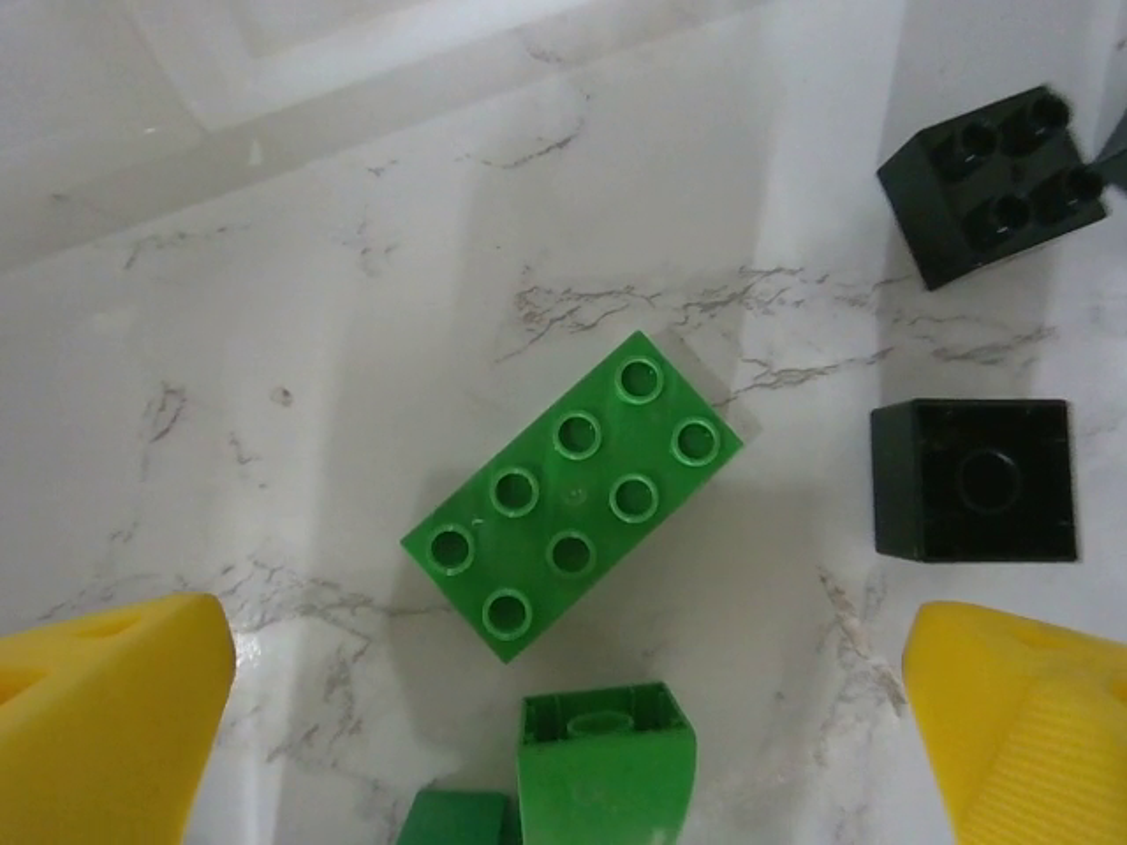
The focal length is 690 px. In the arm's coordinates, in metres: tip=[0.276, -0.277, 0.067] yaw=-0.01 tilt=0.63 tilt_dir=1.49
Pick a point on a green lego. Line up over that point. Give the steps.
Green lego: at (444, 817)
Spot straight below the gripper: (559, 598)
Error right in the picture ≈ -0.022 m
Error up in the picture ≈ -0.044 m
Picture right, in the arm's axes = (cos(yaw), sin(yaw)) = (cos(-0.01), sin(-0.01)) = (1.000, -0.010)
Picture up, in the arm's axes = (-sin(yaw), cos(yaw)) = (0.010, 1.000)
Move = error right × picture right + error up × picture up = -0.022 × (1.000, -0.010) + (-0.044) × (0.010, 1.000) = (-0.022, -0.044) m
Goal = tip + move = (0.276, -0.277) + (-0.022, -0.044) = (0.254, -0.321) m
Distance to move = √((-0.022)² + (-0.044)²) = 0.049 m
Already lined up (within 0.02 m)? 0.049 ≥ 0.02, so no
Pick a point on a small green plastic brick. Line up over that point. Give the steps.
Small green plastic brick: at (617, 456)
Spot straight below the gripper: (559, 598)
Error right in the picture ≈ 0.011 m
Error up in the picture ≈ 0.026 m
Picture right, in the arm's axes = (cos(yaw), sin(yaw)) = (cos(-0.01), sin(-0.01)) = (1.000, -0.010)
Picture up, in the arm's axes = (-sin(yaw), cos(yaw)) = (0.010, 1.000)
Move = error right × picture right + error up × picture up = 0.011 × (1.000, -0.010) + 0.026 × (0.010, 1.000) = (0.011, 0.026) m
Goal = tip + move = (0.276, -0.277) + (0.011, 0.026) = (0.287, -0.251) m
Distance to move = √(0.011² + 0.026²) = 0.028 m
Already lined up (within 0.02 m)? 0.028 ≥ 0.02, so no
